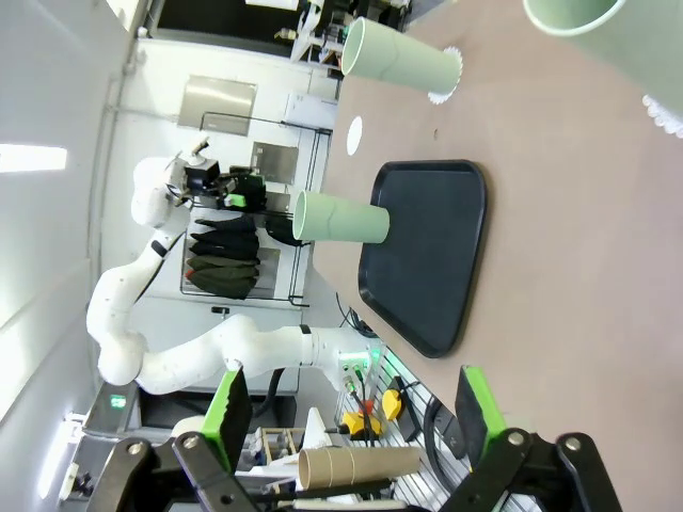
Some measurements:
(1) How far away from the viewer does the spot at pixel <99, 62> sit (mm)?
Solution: Looks like 2873 millimetres.
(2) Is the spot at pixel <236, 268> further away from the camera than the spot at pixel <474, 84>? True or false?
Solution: True
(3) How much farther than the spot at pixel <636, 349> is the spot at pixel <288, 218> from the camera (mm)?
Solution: Around 4008 millimetres, I think.
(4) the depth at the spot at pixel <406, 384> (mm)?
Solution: Approximately 862 millimetres.
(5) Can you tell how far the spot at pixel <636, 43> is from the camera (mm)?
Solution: The depth is 128 millimetres.
